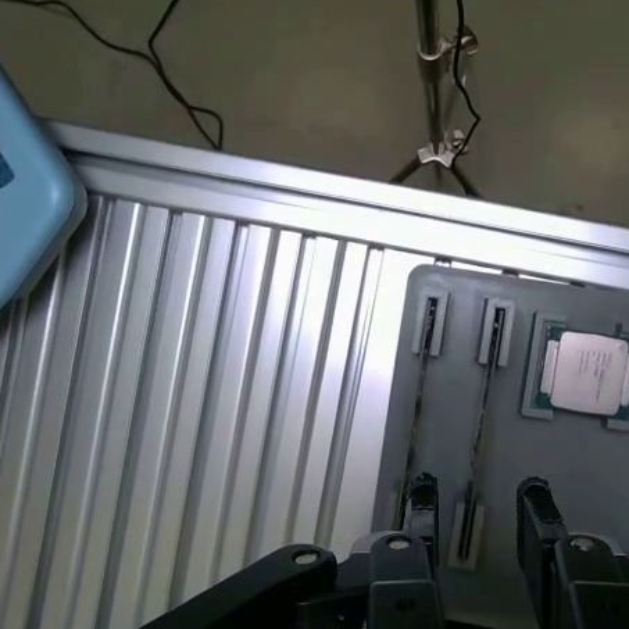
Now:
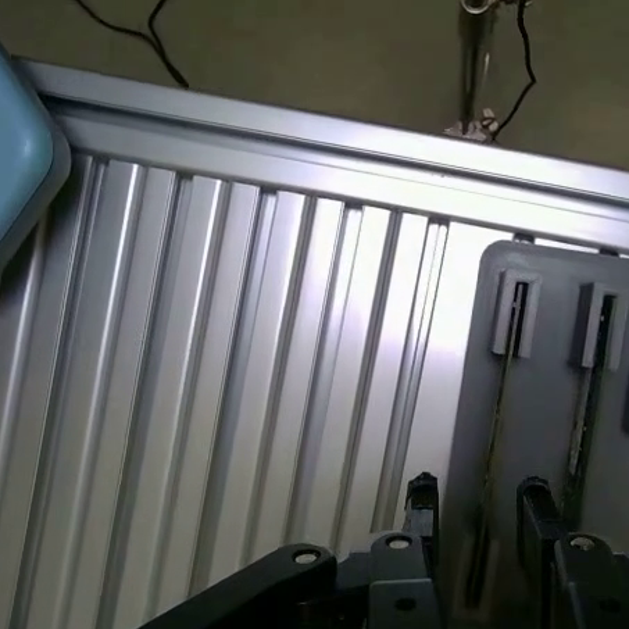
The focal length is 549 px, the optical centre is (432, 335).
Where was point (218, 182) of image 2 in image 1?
[202, 217]
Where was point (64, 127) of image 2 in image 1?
[81, 174]
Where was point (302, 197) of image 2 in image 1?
[268, 230]
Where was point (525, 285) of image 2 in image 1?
[434, 300]
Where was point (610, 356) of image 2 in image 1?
[500, 355]
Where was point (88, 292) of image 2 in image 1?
[99, 304]
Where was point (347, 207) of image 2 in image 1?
[304, 237]
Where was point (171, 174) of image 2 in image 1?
[165, 211]
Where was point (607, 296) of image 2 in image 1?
[498, 308]
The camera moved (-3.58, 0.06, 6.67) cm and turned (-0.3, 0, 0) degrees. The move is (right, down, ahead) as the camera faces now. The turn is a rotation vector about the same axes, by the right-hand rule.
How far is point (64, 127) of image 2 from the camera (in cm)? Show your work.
In image 1: (81, 174)
Lens distortion: small
Without the rotation = (81, 174) rotated by (0.3, 0, 0) degrees = (80, 171)
Shift in y = 171 − 127 = 44 px
Pixels from centre = 171 − 335 = -164 px
Depth = (focal length × move down − pixels from centre × move ahead) / shift = (549 × 0.06 − (-164) × 6.67) / 44 = (32.94 − (-1093.88)) / 44 = 1126.82 / 44 = 25.6 cm
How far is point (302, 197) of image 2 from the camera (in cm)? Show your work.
In image 1: (268, 230)
Lens distortion: small
Without the rotation = (268, 230) rotated by (0.3, 0, 0) degrees = (268, 227)
Shift in x = 268 − 302 = -34 px
Pixels from centre = 268 − 432 = -164 px
Depth = (focal length × move right − pixels from centre × move ahead) / shift = (549 × (-3.58) − (-164) × 6.67) / (-34) = (-1965.42 − (-1093.88)) / (-34) = -871.54 / (-34) = 25.6 cm
